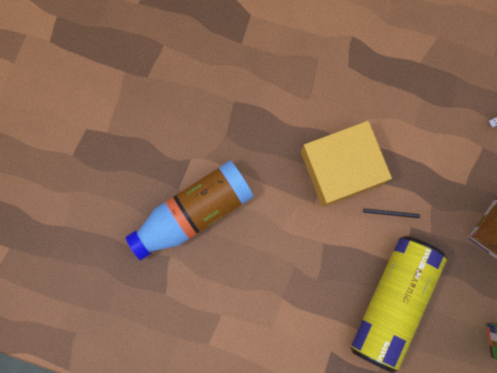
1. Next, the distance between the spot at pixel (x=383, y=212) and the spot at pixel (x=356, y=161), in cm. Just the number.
7.4
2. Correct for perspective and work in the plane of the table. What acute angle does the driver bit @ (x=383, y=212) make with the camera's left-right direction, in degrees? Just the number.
6
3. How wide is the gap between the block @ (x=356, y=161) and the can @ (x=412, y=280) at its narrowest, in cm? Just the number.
6.0
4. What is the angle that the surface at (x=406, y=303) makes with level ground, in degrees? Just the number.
3
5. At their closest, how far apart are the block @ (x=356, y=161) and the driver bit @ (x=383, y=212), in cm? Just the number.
1.7
